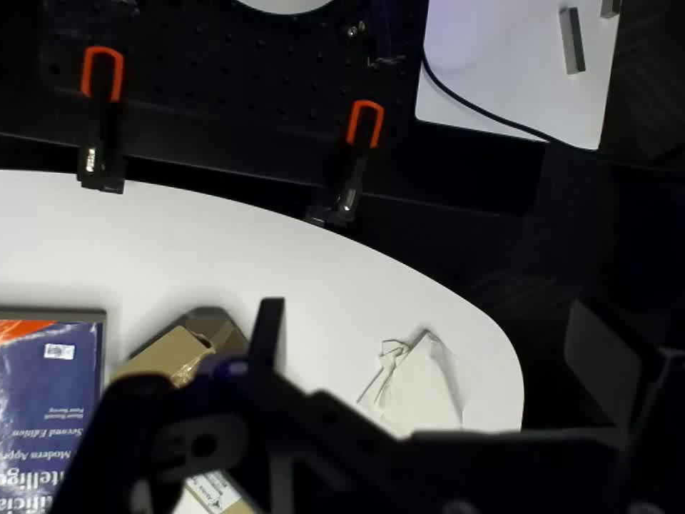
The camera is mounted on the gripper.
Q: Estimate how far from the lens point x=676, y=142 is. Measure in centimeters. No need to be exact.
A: Around 168 centimetres
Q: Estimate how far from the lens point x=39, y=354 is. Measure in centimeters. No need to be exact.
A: Around 51 centimetres
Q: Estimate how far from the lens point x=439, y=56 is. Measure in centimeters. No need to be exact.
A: Around 59 centimetres
